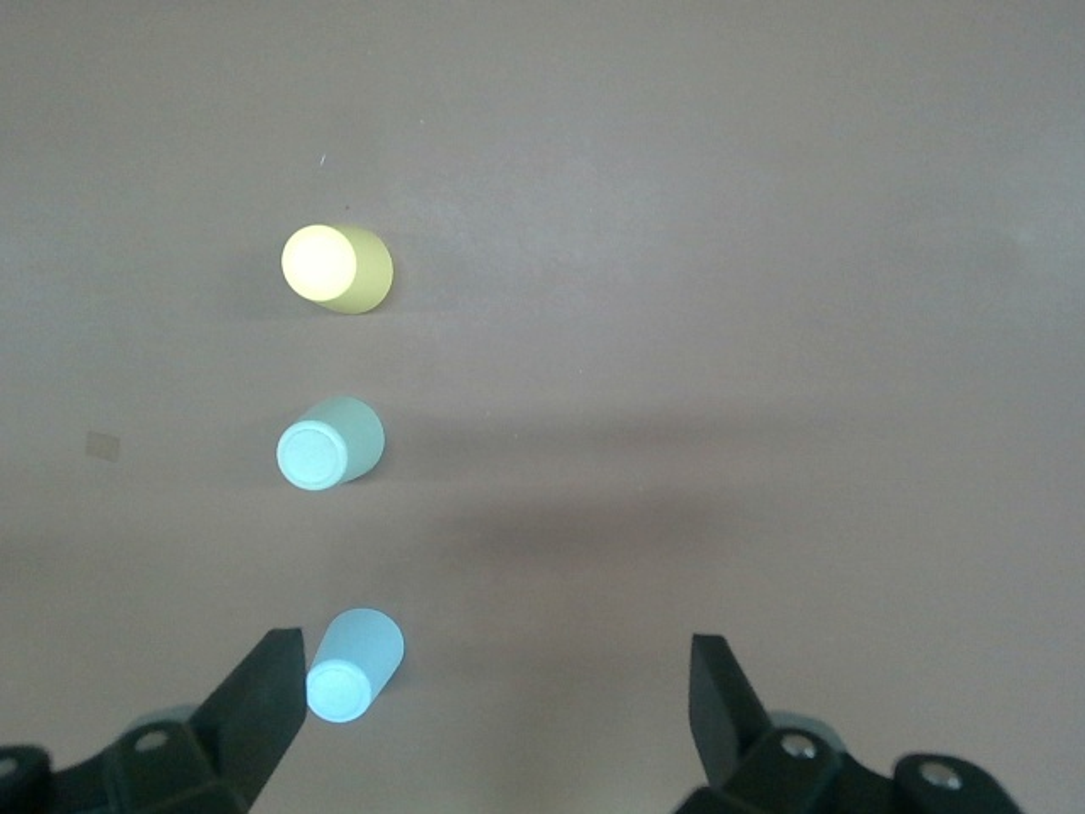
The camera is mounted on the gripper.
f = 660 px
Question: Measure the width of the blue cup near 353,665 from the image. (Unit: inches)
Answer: Around 2.5 in across.

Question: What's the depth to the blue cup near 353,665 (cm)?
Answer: Its depth is about 52.5 cm.

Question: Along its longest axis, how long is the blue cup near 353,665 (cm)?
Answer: Roughly 10.8 cm at its longest.

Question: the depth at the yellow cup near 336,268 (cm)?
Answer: That's 49.2 cm.

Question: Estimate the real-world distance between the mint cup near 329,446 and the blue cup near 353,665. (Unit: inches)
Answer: It comes to 7.0 in.

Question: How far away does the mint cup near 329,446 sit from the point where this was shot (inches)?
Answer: I'd say 20.1 in.

